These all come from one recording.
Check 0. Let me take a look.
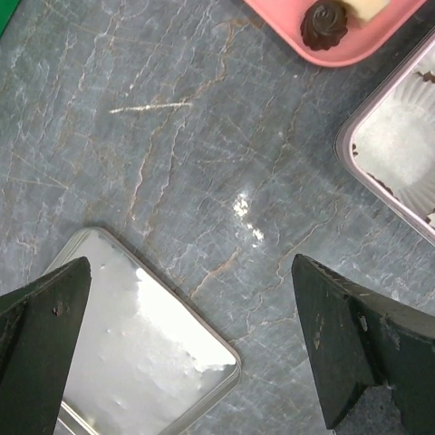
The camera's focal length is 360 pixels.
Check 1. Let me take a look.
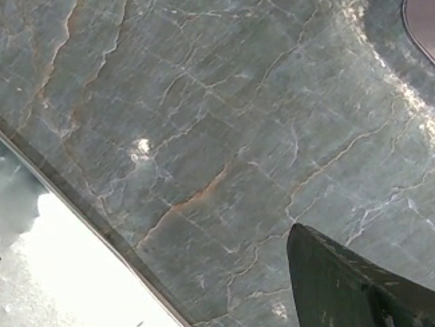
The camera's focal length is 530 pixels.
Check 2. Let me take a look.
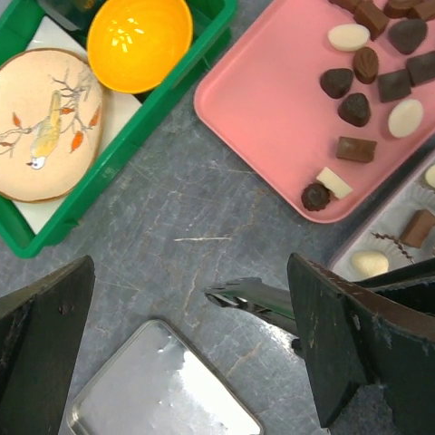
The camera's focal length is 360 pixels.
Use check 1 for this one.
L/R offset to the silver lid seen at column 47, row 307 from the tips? Left: 49 millimetres
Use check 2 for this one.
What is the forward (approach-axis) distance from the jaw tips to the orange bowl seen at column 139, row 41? Roughly 344 millimetres
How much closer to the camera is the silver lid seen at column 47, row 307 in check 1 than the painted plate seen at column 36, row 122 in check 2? 193 millimetres
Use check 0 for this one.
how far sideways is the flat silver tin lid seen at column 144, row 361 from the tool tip Left: 43 millimetres
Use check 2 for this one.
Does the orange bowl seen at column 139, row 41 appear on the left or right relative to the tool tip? Left
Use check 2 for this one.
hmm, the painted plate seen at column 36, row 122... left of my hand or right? Left
